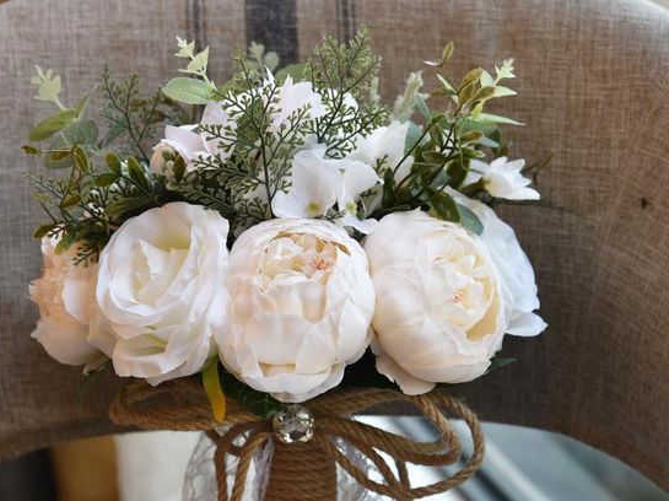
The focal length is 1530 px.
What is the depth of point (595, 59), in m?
0.885
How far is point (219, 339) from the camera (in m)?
0.734
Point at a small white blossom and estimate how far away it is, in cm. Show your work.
Position in the image: (325, 188)
Opposite edges: (279, 192), (373, 186)
Apparent size = sqrt((373 - 279)**2 + (192 - 186)**2) = 94 px
Real size ~ 4.7 cm
Depth = focal length * real size / apparent size = 1530 * 4.7 / 94 = 76.5 cm
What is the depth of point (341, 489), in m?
0.873
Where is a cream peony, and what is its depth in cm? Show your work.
Position in the image: (431, 301)
Opposite edges: (414, 210), (448, 382)
Apparent size = sqrt((448 - 414)**2 + (382 - 210)**2) = 175 px
Real size ~ 8.5 cm
Depth = focal length * real size / apparent size = 1530 * 8.5 / 175 = 74.3 cm
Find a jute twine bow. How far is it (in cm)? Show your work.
Position in the image: (305, 463)
Opposite edges: (109, 415), (470, 474)
Apparent size = sqrt((470 - 109)**2 + (474 - 415)**2) = 366 px
Real size ~ 20.0 cm
Depth = focal length * real size / apparent size = 1530 * 20.0 / 366 = 83.6 cm
